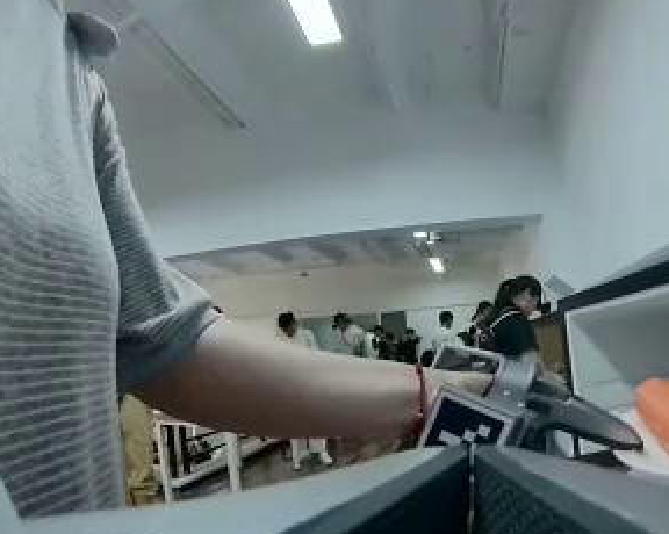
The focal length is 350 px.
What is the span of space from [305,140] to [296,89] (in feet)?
1.513

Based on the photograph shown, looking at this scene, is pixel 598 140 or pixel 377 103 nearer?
pixel 598 140

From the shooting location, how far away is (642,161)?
1137 mm

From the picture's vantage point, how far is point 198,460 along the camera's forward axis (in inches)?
146.95

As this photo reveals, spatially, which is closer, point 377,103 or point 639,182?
point 639,182

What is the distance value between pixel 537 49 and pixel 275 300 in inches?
168.47

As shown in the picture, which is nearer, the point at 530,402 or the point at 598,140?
the point at 530,402

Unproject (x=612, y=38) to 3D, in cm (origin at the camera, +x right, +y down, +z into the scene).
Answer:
(128.0, -121.8, 121.4)

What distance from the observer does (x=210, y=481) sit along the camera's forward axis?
133.89 inches

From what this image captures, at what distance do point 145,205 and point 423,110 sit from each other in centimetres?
300.0

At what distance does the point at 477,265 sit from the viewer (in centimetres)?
414.3

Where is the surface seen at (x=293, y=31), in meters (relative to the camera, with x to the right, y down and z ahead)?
(-0.395, -1.693, 2.419)

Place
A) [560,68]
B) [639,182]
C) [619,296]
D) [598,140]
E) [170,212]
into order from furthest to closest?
[170,212] > [560,68] > [598,140] > [639,182] > [619,296]

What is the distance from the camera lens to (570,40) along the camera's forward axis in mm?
1748

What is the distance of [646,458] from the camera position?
0.542 feet

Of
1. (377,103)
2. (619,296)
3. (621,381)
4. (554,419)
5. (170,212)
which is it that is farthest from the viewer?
(170,212)

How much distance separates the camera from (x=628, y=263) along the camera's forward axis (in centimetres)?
138.9

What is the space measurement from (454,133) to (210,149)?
2406mm

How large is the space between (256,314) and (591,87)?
472.3cm

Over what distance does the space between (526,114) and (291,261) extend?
3300 millimetres

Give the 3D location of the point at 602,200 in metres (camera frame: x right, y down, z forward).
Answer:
(1.530, -0.420, 1.629)

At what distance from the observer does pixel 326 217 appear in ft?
10.058

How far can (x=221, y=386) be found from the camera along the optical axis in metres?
0.285
